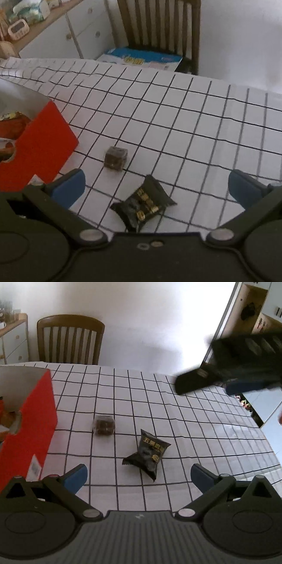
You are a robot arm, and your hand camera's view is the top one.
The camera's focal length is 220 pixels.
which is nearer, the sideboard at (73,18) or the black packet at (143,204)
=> the black packet
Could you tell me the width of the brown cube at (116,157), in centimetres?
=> ~3.2cm
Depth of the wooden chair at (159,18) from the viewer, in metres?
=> ~0.972m
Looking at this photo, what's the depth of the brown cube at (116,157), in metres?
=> ~0.309m
